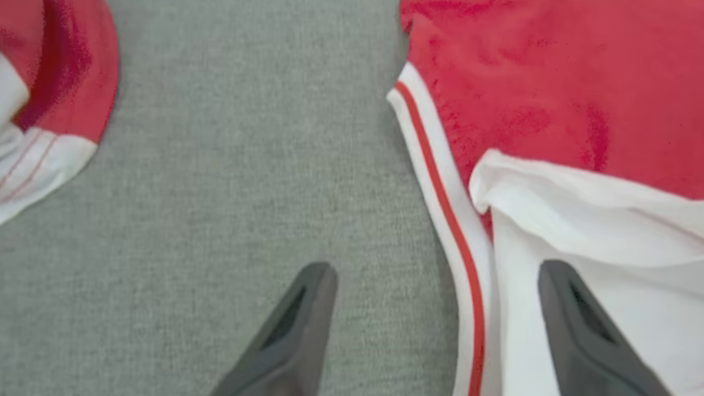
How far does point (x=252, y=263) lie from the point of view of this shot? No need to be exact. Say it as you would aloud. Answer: Sixteen centimetres.
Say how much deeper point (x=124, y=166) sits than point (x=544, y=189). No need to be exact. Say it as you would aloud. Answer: Three centimetres.
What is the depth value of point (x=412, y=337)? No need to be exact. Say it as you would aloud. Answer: Fifteen centimetres.
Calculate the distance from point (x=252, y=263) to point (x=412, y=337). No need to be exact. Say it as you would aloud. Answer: Five centimetres.
